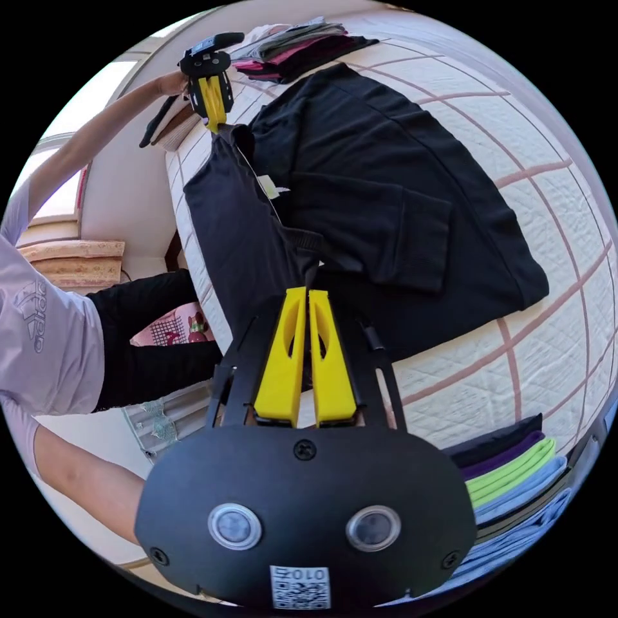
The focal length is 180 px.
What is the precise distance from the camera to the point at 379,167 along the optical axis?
14.8 cm

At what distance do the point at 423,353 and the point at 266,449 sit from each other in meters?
0.177

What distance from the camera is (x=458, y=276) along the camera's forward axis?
0.138 metres

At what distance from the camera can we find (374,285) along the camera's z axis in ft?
0.585

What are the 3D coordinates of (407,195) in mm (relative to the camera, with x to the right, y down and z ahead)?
(98, -119, 141)

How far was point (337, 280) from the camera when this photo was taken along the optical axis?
0.193 m

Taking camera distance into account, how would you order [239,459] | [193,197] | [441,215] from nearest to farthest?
[239,459] → [441,215] → [193,197]

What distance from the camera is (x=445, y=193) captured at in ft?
0.411

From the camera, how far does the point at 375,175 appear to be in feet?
0.501

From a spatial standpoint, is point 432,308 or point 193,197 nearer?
point 432,308

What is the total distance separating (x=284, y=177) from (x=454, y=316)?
0.261 meters

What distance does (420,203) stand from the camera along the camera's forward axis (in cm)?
13.8

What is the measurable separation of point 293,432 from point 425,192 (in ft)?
0.716

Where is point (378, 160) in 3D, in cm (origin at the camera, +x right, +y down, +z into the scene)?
(7.5, -16.8, 14.6)

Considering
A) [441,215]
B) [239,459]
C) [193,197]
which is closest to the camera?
[239,459]

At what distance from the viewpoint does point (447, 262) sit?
0.463 feet

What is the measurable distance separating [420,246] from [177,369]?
1.896 ft

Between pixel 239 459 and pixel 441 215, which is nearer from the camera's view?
pixel 239 459

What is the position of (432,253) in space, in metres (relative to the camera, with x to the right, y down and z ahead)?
(0.119, -0.059, 0.145)

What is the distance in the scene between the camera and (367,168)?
154mm

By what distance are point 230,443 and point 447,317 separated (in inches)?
7.69

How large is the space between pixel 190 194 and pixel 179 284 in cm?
29.3

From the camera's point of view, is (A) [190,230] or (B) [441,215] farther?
(A) [190,230]
